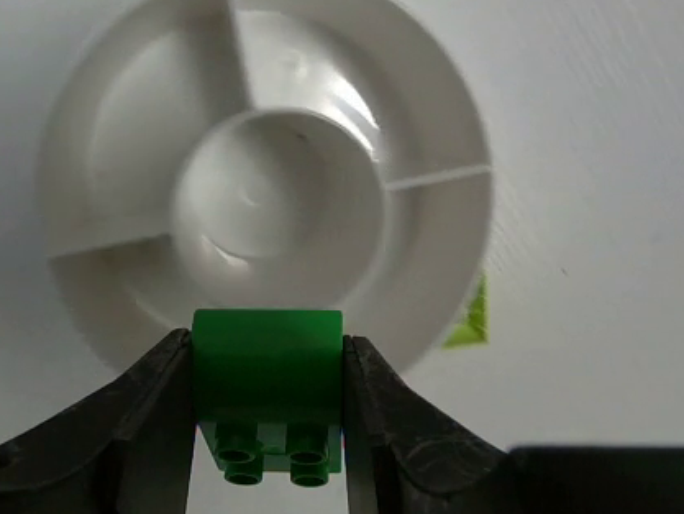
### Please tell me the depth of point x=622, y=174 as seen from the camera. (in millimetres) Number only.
332

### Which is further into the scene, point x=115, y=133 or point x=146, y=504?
point x=115, y=133

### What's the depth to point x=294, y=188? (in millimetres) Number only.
278

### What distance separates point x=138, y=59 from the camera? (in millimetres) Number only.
256

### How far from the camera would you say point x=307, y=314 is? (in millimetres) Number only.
141

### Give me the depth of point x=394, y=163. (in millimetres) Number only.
285

